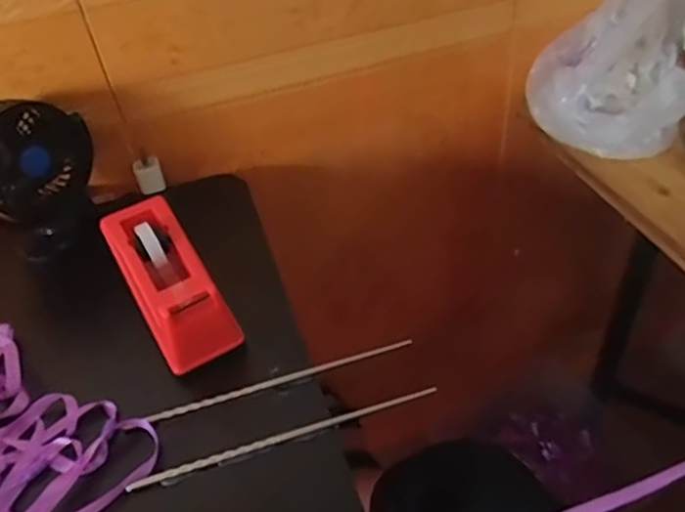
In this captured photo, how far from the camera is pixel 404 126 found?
787mm

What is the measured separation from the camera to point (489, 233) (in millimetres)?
953

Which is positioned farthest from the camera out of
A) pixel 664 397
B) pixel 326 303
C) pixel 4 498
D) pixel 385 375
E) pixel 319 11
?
pixel 664 397

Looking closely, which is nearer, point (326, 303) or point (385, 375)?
point (326, 303)

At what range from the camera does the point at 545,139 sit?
2.449 ft

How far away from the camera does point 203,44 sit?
2.060ft

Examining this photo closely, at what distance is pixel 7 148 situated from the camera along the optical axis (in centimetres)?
56.8

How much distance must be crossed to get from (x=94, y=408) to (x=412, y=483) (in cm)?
32.7

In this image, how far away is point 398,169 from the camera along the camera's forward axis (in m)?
0.834

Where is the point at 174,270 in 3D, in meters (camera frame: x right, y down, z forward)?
(-0.135, 0.011, 0.509)

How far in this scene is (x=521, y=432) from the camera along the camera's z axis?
1187 mm

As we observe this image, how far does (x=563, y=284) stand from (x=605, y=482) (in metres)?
0.361

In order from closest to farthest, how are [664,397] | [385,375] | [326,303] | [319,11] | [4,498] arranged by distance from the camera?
[4,498], [319,11], [326,303], [385,375], [664,397]

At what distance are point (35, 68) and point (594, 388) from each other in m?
1.053

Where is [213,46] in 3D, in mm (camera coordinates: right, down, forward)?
(-129, -211, 634)

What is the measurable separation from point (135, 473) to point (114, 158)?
358 mm

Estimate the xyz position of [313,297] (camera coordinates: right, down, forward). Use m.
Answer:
(-0.041, 0.060, 0.906)

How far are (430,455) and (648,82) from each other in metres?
0.480

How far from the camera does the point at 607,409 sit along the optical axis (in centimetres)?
116.6

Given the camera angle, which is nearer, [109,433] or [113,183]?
[109,433]

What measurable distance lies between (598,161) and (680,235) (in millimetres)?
131

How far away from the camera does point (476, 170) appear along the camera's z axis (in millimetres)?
869

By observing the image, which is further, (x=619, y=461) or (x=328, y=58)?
(x=619, y=461)
